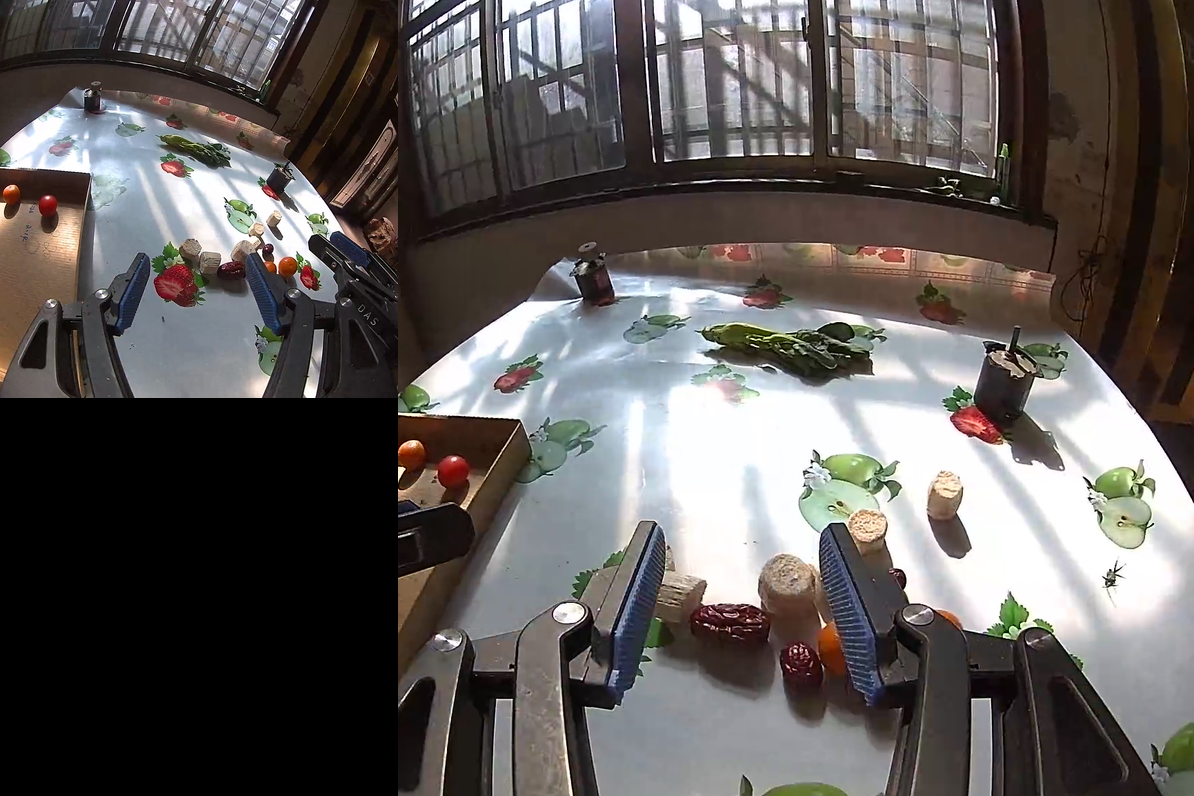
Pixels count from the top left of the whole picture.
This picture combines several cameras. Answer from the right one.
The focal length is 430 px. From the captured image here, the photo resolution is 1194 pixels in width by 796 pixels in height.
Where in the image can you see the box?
[491, 429]

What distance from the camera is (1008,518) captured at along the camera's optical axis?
0.290 m

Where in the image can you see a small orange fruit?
[829, 644]

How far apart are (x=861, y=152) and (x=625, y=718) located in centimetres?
142.1

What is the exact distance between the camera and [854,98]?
3.519ft

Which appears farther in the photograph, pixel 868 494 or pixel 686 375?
pixel 686 375

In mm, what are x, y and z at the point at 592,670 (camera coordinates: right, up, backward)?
(-35, -49, -58)

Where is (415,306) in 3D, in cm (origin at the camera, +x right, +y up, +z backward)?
(-180.6, 48.5, -140.0)

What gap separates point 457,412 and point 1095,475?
685 mm

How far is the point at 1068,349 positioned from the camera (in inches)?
19.44

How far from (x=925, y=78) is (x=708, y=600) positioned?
1445mm

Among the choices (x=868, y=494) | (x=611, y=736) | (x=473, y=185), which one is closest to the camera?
(x=611, y=736)

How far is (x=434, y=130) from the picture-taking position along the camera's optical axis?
111.3 cm

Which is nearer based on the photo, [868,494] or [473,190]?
[868,494]

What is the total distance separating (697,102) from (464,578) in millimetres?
1444

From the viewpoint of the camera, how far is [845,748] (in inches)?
6.30

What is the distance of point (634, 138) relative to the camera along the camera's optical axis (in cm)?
118.7

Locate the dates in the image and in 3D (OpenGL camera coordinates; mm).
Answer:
(730, 622), at (-32, -118, -199)

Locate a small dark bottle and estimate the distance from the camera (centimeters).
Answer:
[593,277], 61.6 centimeters

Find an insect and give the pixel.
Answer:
[1111, 573]

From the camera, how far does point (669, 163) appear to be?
4.055ft

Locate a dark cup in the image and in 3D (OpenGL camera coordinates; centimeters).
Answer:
(1004, 380), at (20.2, 1.9, -37.2)

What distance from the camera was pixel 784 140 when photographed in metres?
1.193
